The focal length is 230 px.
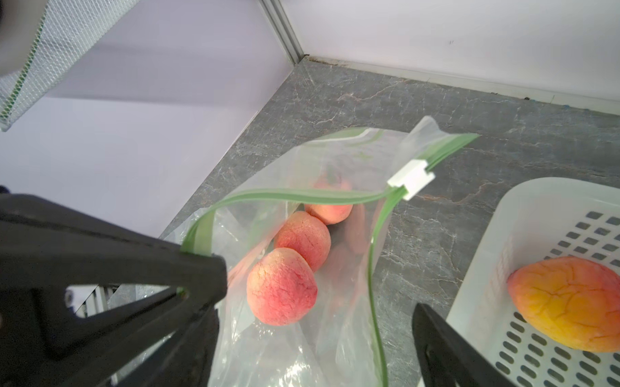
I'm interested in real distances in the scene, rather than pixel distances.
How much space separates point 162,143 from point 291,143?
0.290 m

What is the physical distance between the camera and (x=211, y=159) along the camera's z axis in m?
0.588

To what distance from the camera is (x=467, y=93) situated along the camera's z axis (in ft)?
1.147

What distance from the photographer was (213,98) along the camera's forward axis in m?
0.542

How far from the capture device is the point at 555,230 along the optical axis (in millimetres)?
193

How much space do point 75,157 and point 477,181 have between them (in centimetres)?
66.3

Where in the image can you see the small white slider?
(411,184)

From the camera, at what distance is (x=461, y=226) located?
27.7cm

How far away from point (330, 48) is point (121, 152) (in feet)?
1.649

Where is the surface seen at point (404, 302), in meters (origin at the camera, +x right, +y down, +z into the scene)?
(0.112, 0.120, 0.270)

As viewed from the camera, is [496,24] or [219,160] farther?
[219,160]

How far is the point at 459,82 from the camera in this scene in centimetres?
36.4

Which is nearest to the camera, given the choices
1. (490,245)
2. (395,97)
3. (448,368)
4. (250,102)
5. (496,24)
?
(448,368)

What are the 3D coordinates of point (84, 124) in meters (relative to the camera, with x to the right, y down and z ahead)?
(-0.408, -0.116, 0.416)

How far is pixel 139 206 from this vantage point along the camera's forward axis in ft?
1.706

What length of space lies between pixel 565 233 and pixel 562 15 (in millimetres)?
234

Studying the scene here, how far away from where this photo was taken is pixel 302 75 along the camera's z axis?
22.11 inches

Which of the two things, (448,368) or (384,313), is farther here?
(384,313)
